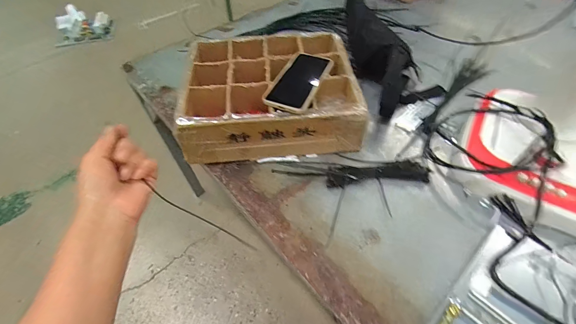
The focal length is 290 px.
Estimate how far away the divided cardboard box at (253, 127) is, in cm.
61.1
